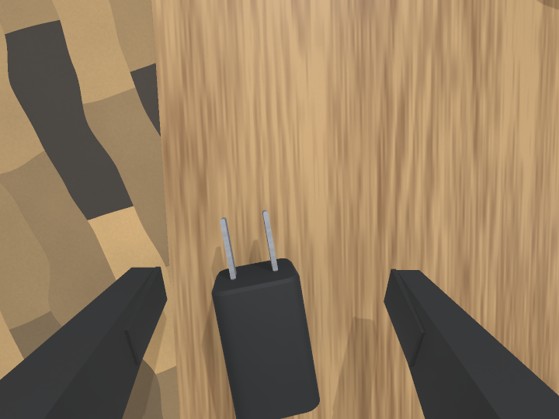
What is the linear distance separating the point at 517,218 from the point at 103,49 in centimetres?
15.4

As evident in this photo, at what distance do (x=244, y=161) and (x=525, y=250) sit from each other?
11.0 centimetres

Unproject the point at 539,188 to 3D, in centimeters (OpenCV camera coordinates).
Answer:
(9.7, -0.8, 12.0)

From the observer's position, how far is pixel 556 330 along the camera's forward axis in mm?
126

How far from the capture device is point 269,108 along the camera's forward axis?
107mm

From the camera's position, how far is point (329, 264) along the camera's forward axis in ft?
0.37

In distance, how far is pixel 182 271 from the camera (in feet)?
0.36

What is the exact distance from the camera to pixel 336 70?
0.356ft

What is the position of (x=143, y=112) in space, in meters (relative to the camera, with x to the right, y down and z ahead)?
(-0.044, -0.031, 0.104)

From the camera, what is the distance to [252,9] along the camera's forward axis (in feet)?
0.34

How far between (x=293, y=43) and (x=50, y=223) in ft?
0.32

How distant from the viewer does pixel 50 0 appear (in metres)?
0.10

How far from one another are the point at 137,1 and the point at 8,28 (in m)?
0.04

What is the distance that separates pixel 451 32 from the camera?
4.39 inches

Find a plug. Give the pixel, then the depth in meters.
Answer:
[265,335], 0.088 meters
